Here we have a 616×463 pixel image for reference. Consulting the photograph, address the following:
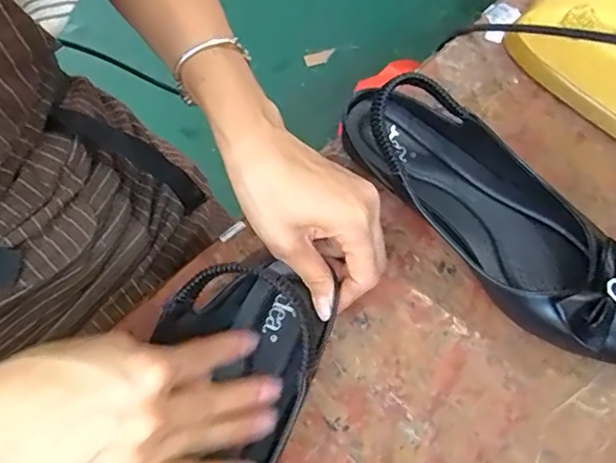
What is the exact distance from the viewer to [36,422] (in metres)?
0.248

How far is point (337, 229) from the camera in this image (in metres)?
0.310

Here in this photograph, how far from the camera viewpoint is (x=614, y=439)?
32.8 centimetres

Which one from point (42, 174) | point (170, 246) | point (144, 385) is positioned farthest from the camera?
point (170, 246)

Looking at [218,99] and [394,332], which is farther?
[394,332]

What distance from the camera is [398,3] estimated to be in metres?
1.379

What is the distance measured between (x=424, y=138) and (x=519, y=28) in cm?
11.8

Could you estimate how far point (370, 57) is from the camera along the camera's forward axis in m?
1.370

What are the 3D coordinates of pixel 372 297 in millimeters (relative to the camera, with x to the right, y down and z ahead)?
(44, 45, 362)

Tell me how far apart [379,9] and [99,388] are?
4.409ft

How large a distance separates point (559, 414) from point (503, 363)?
46 mm

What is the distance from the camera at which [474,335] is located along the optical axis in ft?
1.158

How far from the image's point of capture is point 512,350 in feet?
1.145

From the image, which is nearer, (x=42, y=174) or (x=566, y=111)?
(x=42, y=174)

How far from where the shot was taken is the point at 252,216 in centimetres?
32.1

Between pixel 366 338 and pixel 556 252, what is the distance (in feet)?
0.481

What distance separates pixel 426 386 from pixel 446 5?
1.146 metres

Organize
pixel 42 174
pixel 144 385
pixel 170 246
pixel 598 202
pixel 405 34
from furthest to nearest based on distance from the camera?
pixel 405 34 → pixel 170 246 → pixel 598 202 → pixel 42 174 → pixel 144 385

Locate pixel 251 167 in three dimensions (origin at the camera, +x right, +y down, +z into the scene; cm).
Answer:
(-3.3, -3.7, 31.2)

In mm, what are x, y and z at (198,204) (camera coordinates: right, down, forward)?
(-95, -23, 467)

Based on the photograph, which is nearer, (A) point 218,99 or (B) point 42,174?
(A) point 218,99

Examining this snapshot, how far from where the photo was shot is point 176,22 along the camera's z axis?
1.062 feet

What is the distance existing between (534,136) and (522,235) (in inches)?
3.57
